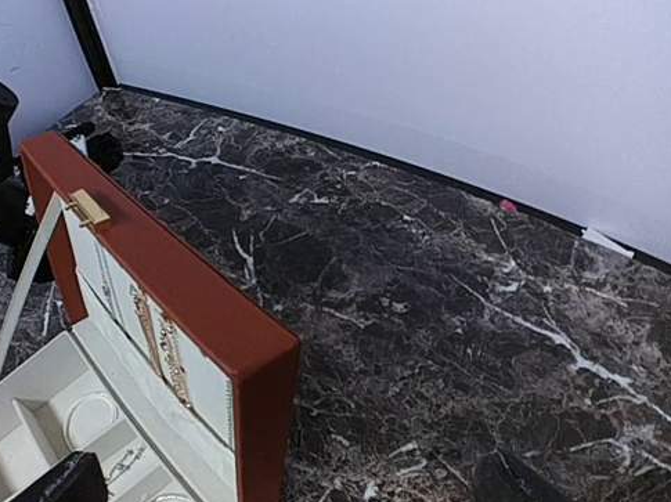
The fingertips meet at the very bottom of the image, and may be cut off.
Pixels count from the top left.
**Question:** Please report the left/right offset of the lid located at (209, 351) from the gripper. Answer in millimetres. A rough figure will do.
**Answer:** left: 26

**Question:** What's the distance to the lid from the camera position? Answer in millimetres. A rough figure will do.
**Answer:** 154

